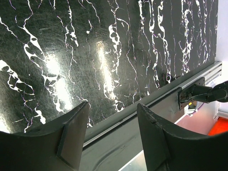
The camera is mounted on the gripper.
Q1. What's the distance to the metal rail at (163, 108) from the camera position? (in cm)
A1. about 46.1cm

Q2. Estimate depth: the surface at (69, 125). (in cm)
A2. about 8.4cm

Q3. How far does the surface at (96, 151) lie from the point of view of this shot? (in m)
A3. about 0.327m

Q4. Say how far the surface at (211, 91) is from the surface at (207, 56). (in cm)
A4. about 21.0cm

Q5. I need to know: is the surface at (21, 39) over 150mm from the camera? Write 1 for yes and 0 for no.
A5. 1

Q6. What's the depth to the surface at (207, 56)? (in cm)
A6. about 60.1cm

